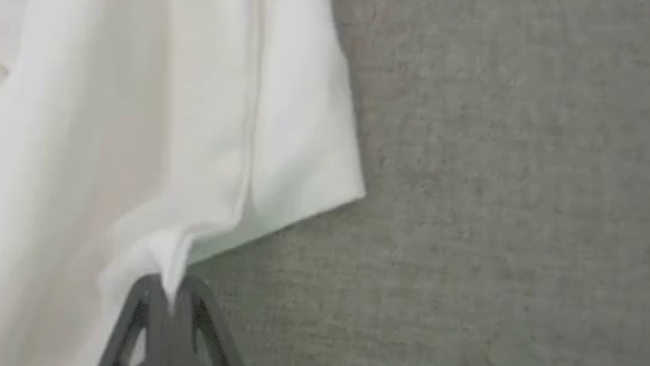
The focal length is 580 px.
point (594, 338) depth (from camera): 132 millimetres
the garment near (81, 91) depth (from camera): 112 millimetres
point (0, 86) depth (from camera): 113 millimetres
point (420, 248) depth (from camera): 134 millimetres
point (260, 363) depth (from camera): 120 millimetres
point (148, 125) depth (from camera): 125 millimetres
